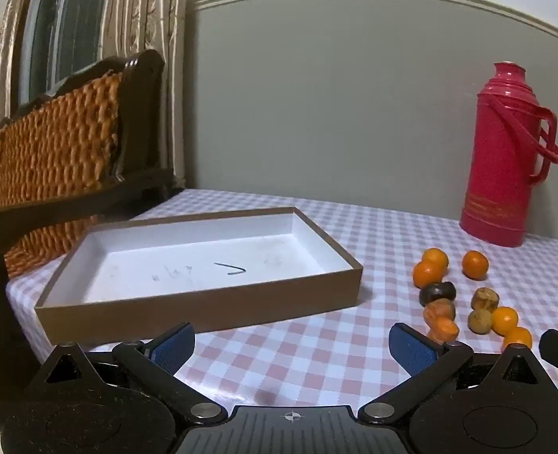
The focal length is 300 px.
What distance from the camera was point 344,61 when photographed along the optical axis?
1.960 feet

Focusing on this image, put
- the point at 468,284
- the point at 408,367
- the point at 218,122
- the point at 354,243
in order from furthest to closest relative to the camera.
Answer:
the point at 218,122, the point at 354,243, the point at 468,284, the point at 408,367

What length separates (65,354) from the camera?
0.07 metres

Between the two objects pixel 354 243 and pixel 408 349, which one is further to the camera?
pixel 354 243

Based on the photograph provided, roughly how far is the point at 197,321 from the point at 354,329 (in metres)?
0.15

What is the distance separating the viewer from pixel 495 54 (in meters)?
0.46

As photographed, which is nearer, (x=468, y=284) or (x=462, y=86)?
(x=468, y=284)

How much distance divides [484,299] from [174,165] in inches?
30.00

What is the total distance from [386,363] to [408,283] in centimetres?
15.0

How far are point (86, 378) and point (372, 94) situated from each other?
27.18 inches

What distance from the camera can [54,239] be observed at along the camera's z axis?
2.348ft

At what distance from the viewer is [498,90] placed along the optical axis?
395mm

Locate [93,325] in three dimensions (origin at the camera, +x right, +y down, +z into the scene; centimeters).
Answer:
(-16.9, 8.4, 21.8)

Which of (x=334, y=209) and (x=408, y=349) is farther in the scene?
(x=334, y=209)

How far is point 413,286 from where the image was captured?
336 mm

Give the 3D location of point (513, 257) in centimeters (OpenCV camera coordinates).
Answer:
(42.2, 4.5, 40.9)

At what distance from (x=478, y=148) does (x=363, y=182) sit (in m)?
0.28

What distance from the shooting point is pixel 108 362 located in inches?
3.10

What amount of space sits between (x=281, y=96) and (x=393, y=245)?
0.45 metres

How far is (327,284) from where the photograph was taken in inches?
10.73

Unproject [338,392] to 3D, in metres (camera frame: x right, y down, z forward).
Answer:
(0.044, 0.122, 0.192)

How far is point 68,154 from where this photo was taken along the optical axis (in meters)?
0.68

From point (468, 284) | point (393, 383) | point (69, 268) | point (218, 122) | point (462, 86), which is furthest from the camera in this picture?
point (218, 122)
